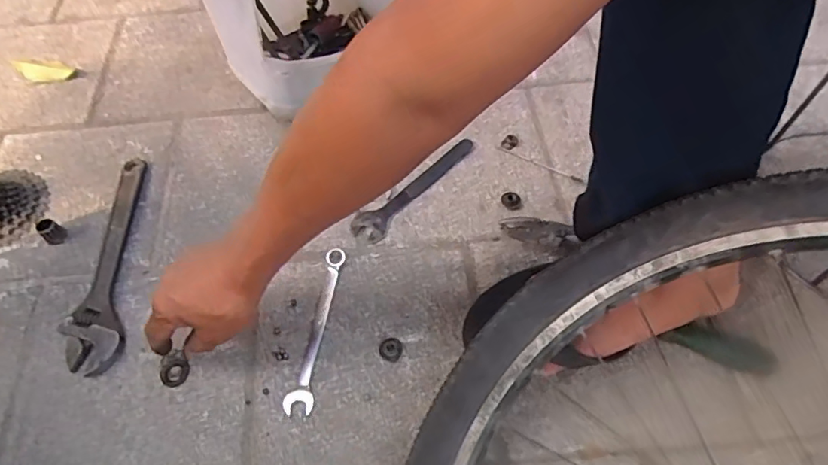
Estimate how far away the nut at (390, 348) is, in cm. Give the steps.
Opposite edges: (391, 337), (391, 362)
True size parallel to the image plane ~ 2.6 cm
Apparent size = 362 - 337 = 25 px
Focal length ~ 530 px
Distance from the camera = focal length * true size / apparent size = 530 * 2.6 / 25 = 55.1 cm
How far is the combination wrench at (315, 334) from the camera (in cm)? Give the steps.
Opposite edges: (340, 248), (289, 417)
True size parallel to the image plane ~ 18.7 cm
Apparent size = sqrt((340 - 289)**2 + (417 - 248)**2) = 177 px
Distance from the camera = focal length * true size / apparent size = 530 * 18.7 / 177 = 56.0 cm
